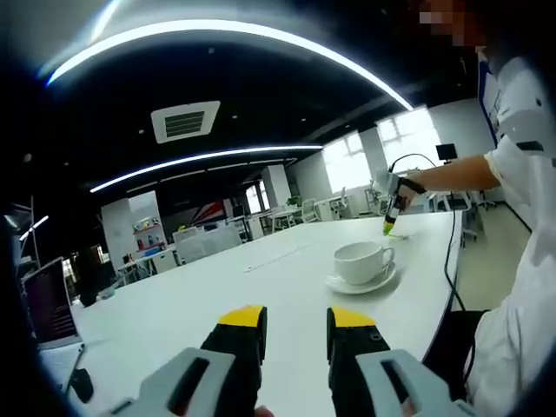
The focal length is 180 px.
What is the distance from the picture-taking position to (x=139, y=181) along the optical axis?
11.462 feet

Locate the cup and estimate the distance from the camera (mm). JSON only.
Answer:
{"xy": [363, 259], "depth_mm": 304}

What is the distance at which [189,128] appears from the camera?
7.257ft

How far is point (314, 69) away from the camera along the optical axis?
197.6cm

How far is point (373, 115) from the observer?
143.56 inches

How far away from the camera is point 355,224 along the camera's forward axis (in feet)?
2.953

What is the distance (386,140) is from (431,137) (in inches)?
50.13

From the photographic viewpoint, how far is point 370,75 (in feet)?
6.294

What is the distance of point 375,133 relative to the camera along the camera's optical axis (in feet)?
13.498

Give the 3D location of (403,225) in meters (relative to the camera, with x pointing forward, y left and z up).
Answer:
(0.624, -0.447, -0.009)

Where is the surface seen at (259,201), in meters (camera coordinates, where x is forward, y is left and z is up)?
(5.589, 0.947, 0.678)

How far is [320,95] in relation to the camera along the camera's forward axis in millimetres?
2731

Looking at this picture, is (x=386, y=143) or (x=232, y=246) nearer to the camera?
(x=232, y=246)

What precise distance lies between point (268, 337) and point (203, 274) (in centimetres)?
53.0

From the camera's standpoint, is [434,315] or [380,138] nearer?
[434,315]

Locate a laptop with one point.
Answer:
(48,305)

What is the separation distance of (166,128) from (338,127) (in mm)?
4023

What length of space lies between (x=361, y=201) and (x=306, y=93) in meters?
3.105

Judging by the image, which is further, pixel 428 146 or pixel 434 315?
pixel 428 146
